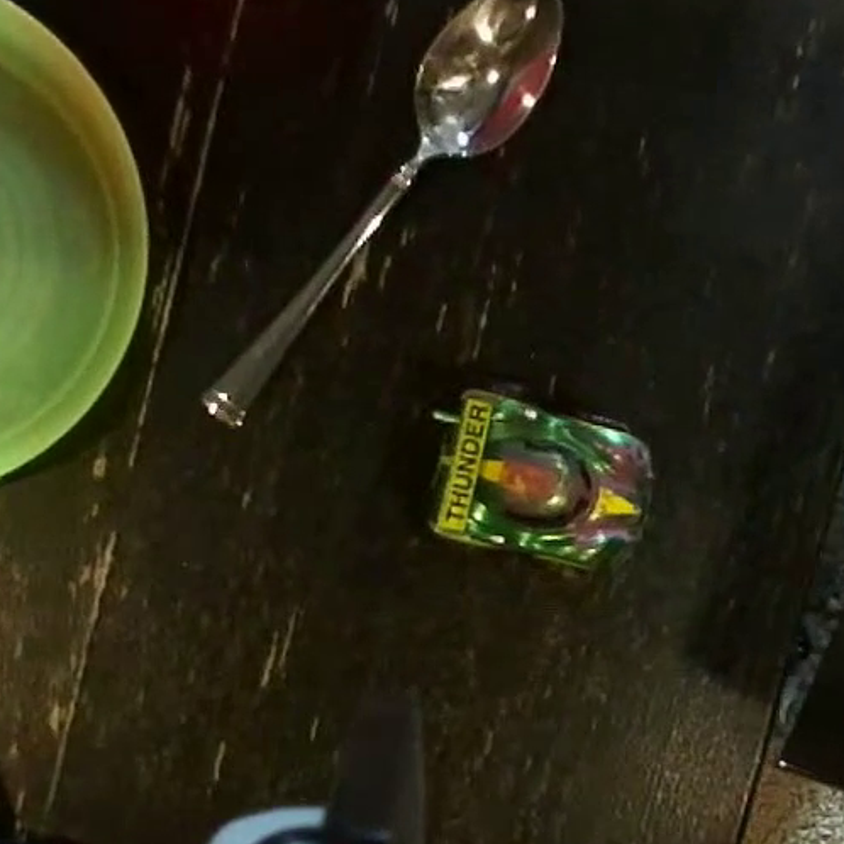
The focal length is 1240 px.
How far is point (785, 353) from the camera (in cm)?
48.3
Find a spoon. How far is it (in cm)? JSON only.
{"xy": [490, 55], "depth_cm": 45.7}
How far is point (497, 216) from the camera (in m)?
0.474
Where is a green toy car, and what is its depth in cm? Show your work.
Pixel: (543, 487)
Edges: (440, 459), (647, 504)
Apparent size = √((647 − 440)² + (504 − 459)²) = 212 px
Physical size ≈ 7.9 cm
Distance from the camera = focal length × physical size ÷ apparent size = 1240 × 7.9 ÷ 212 = 46.2 cm
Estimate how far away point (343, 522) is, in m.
0.476
